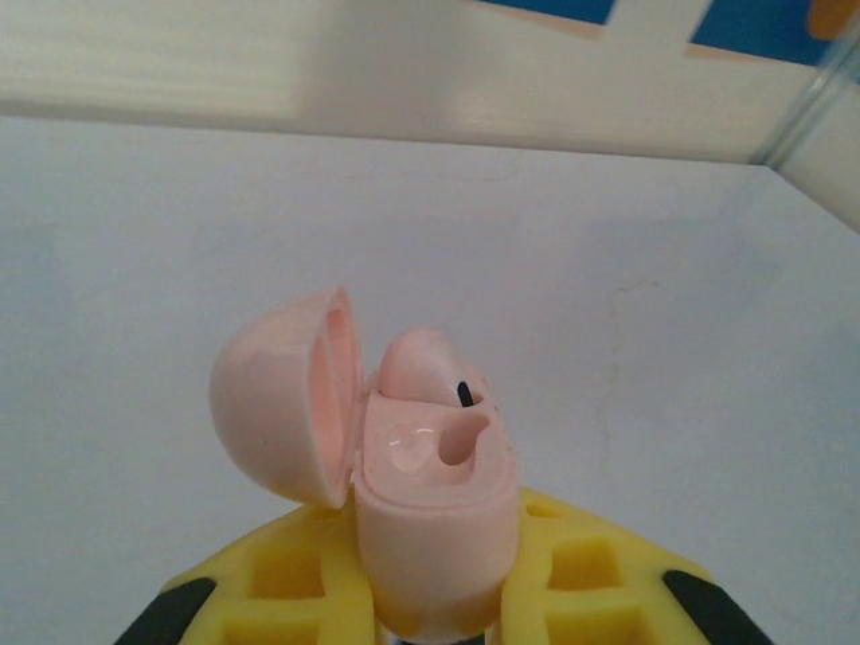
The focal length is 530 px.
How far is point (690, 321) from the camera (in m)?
0.43
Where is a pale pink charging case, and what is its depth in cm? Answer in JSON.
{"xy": [303, 423], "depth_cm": 6.1}
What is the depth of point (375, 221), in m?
0.42
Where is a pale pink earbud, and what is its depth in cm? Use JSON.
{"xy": [422, 368], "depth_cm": 8.0}
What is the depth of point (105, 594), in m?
0.20
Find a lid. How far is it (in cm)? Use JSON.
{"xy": [288, 376], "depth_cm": 6.1}
